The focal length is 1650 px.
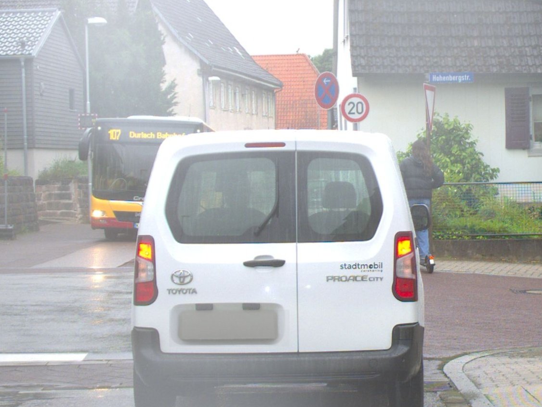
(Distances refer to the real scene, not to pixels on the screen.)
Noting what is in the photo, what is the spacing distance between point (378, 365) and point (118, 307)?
1.54 m

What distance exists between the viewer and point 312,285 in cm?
959

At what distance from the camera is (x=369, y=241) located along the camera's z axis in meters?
9.59

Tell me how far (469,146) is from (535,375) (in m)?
20.8

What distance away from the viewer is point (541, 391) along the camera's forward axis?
11.4 metres

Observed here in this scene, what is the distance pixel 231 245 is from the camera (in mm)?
9601

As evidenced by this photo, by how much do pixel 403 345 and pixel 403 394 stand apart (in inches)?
11.8

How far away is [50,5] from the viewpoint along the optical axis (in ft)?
215

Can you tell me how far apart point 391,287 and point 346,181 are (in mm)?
672

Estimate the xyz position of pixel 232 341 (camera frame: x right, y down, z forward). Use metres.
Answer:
(-0.23, 0.81, 9.70)

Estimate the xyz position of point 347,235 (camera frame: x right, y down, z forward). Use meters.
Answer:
(0.45, 0.19, 9.66)

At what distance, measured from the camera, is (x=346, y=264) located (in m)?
9.61

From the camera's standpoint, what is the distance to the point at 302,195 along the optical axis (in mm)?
9603

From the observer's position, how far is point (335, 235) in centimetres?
966

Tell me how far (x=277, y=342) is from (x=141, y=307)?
82 cm

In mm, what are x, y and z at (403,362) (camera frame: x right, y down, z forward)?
(771, 915, 9567)

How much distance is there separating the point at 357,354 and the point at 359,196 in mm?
919

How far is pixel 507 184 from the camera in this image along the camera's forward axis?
3393 centimetres
